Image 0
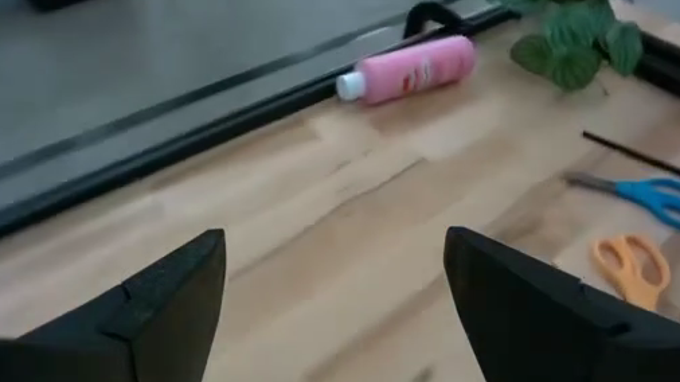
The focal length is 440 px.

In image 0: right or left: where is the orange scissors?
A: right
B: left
A

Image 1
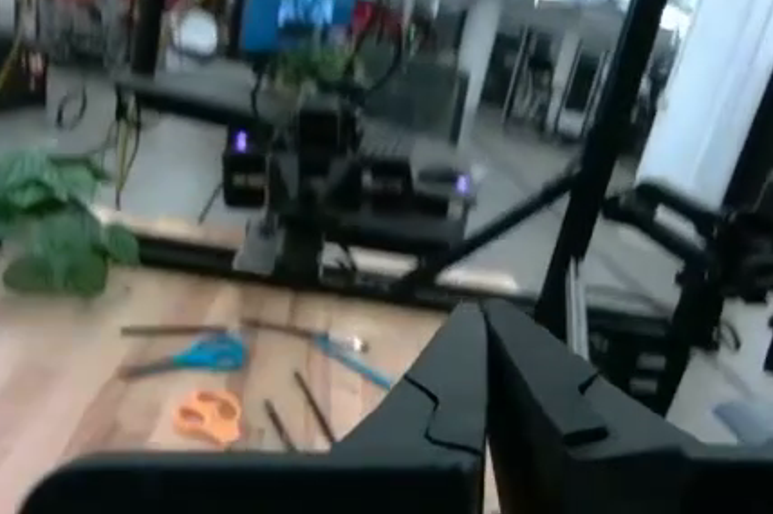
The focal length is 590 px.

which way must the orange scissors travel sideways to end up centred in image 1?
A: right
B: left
A

